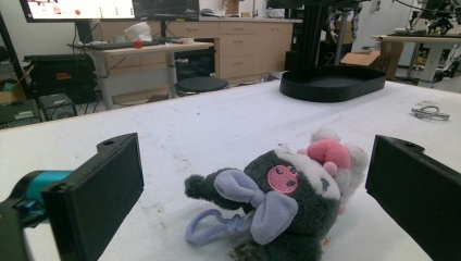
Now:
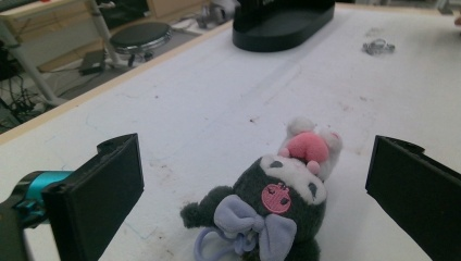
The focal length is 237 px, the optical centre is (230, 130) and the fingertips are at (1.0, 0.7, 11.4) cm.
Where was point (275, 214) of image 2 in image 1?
[278, 192]
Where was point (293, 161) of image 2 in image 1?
[309, 158]
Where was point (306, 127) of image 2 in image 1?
[330, 136]
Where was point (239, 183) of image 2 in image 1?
[249, 165]
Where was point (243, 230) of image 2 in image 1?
[240, 198]
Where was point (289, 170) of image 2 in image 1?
[303, 159]
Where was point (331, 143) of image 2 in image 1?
[354, 154]
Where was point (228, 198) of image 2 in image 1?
[234, 170]
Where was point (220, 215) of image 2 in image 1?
[221, 177]
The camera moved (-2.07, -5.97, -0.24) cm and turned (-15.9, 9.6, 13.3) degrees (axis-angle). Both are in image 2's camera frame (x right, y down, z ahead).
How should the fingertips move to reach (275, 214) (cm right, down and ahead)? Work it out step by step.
In image 1: (278, 192)
Lens distortion: small
With the camera's turn undone = (278, 192) rotated by (15.9, -9.6, -13.3) degrees = (242, 117)
Parallax in y = 117 - 214 = -97 px
Pixels from centre = 117 - 130 = -13 px
Depth = (focal length * move down - pixels from centre * move ahead) / parallax = (237 * (-5.97) - (-13) * (-0.24)) / (-97) = (-1414.89 - 3.12) / (-97) = -1418.01 / (-97) = 14.6 cm
Right of the camera = (x - centre x) * depth / focal length = (275 - 230) * 14.6 / 237 = 2.8 cm
Down from the camera = (y - centre y) * depth / focal length = (214 - 130) * 14.6 / 237 = 5.2 cm
From the fingertips = (right, down, depth) - fingertips = (2.8, 5.2, 14.6) - (1.0, 0.7, 11.4) = (1.8, 4.5, 3.2) cm
Would closing now pinch that exact spot? no
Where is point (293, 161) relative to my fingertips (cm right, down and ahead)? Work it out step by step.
In image 1: (309, 158)
Lens distortion: small
With the camera's turn undone = (309, 158) rotated by (15.9, -9.6, -13.3) degrees = (264, 78)
Parallax in y = 78 - 161 = -83 px
Pixels from centre = 78 - 130 = -52 px
Depth = (focal length * move down - pixels from centre * move ahead) / parallax = (237 * (-5.97) - (-52) * (-0.24)) / (-83) = (-1414.89 - 12.48) / (-83) = -1427.37 / (-83) = 17.2 cm
Right of the camera = (x - centre x) * depth / focal length = (293 - 230) * 17.2 / 237 = 4.6 cm
Down from the camera = (y - centre y) * depth / focal length = (161 - 130) * 17.2 / 237 = 2.2 cm
From the fingertips = (right, down, depth) - fingertips = (4.6, 2.2, 17.2) - (1.0, 0.7, 11.4) = (3.6, 1.5, 5.8) cm
Would closing now pinch that exact spot? no
